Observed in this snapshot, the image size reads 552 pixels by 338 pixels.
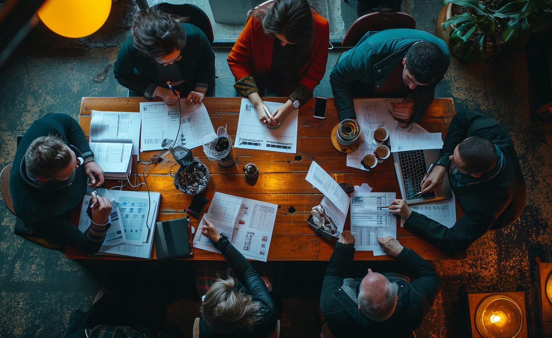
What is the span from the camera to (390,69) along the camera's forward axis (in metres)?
1.80

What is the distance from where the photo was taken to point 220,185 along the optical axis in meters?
1.80

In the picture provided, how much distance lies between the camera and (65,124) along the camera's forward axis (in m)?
1.79

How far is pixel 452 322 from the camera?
7.92ft

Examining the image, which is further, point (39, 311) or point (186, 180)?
point (39, 311)

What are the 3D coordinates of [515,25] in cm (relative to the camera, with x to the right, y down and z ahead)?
(188, -113, 232)

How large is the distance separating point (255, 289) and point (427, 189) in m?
1.17

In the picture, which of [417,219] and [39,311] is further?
[39,311]

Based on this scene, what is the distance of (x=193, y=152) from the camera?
6.06 ft

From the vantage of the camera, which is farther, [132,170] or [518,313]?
[518,313]

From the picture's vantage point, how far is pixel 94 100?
192cm

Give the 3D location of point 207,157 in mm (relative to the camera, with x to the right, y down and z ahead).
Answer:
(-429, -71, 1846)

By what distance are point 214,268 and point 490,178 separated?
5.69ft

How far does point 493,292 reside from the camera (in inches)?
92.2

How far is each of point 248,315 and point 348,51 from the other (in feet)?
5.78

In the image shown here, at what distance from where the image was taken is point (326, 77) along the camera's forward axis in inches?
113

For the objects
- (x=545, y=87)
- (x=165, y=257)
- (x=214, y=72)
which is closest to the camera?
(x=165, y=257)

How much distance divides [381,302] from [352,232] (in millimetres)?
394

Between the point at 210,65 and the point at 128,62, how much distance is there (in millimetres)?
530

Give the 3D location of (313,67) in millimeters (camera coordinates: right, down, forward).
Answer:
(251, -687, 2004)

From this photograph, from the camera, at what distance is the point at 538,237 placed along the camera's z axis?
256cm

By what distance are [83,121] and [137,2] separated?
1183mm

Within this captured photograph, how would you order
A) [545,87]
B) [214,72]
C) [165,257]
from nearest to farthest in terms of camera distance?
1. [165,257]
2. [214,72]
3. [545,87]
